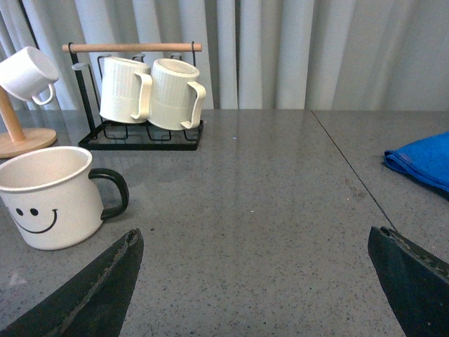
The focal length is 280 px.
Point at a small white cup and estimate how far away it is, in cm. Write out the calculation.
Location: (127, 78)
Edge pixels: (123, 122), (128, 60)
Span in pixels = sqrt((128 - 123)**2 + (122 - 60)**2) = 62 px
Actual span ~ 10.0 cm
Distance = focal length * actual span / span in pixels = 280 * 10.0 / 62 = 45.2 cm
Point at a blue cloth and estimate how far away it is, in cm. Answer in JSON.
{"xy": [423, 159], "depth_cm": 42.7}
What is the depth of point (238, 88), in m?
0.72
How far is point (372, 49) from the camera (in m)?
0.68
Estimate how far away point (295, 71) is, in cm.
68.5
